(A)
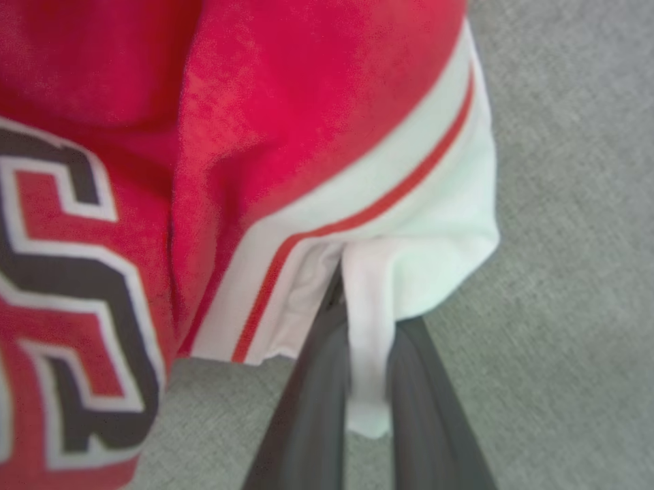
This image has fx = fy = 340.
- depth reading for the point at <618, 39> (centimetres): 8.7
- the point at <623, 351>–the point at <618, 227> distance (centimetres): 4.3
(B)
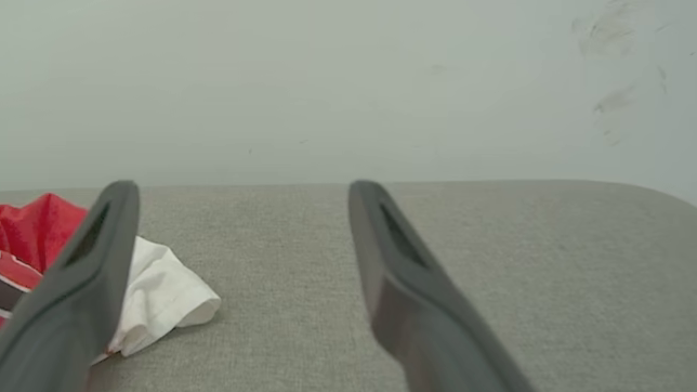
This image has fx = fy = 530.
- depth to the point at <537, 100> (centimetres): 68.7
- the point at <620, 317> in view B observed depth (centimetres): 35.5
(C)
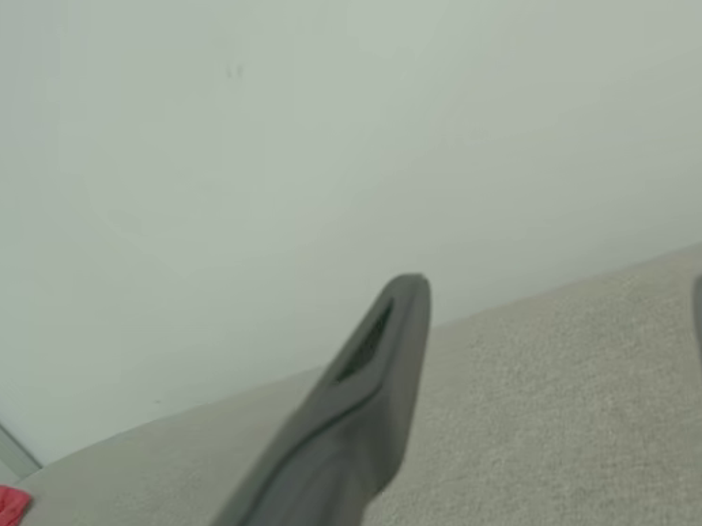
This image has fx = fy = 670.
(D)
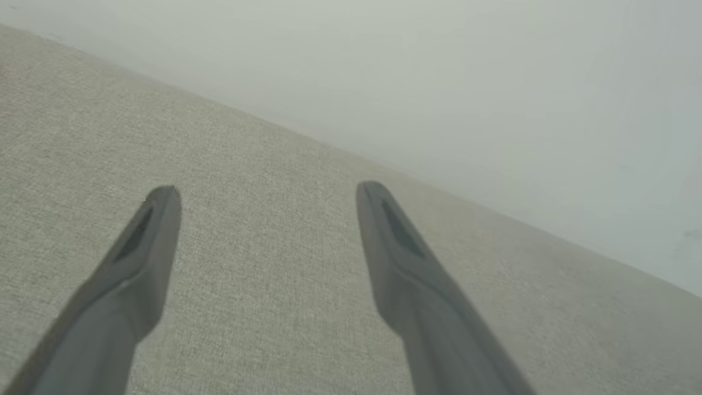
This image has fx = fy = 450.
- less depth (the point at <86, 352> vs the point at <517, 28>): point at <86, 352>
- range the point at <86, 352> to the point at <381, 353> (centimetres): 23.7
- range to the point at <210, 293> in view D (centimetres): 25.4
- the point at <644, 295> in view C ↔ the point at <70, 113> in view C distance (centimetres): 65.4
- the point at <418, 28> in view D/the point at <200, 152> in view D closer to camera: point at <200, 152> in view D
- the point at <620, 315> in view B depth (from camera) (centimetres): 35.7
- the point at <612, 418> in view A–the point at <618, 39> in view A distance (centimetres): 12.6
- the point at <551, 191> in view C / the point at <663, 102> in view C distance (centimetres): 14.0
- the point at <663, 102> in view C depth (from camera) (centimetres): 55.6
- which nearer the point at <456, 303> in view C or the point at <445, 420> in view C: point at <445, 420> in view C
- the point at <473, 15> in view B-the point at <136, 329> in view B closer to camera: point at <136, 329> in view B
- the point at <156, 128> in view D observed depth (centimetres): 35.3
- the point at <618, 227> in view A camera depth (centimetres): 9.4
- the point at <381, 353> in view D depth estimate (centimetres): 28.1
